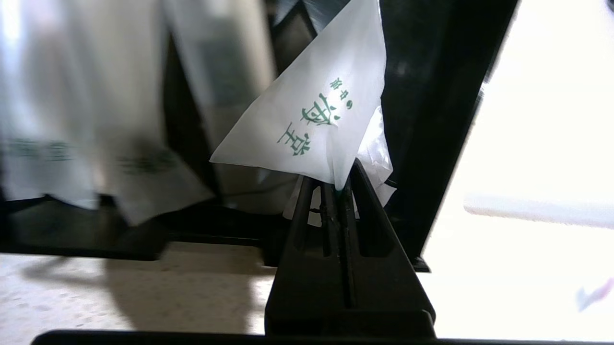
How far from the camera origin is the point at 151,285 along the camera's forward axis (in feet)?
0.610

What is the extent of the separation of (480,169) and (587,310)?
196 mm

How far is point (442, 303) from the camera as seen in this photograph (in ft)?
0.782

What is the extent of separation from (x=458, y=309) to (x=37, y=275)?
0.282 m

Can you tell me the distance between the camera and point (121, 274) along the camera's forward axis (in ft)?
0.593

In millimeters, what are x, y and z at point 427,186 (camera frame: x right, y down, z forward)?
(63, 5, 165)

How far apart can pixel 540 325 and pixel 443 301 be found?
0.342 feet

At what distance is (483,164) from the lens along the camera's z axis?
0.199 m

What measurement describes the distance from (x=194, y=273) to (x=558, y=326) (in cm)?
30.7

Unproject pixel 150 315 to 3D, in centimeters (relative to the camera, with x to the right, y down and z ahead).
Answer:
(-9.8, 8.6, 19.2)

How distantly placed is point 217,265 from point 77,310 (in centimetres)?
8.5

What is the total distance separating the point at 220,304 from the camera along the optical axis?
199mm

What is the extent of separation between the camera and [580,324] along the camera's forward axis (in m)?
0.275

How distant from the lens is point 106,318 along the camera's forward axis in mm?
188

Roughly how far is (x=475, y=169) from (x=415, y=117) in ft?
0.211

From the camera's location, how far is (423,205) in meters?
0.167

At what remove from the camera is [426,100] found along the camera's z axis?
0.538ft

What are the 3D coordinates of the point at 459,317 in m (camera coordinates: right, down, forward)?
(0.120, 0.113, 0.247)
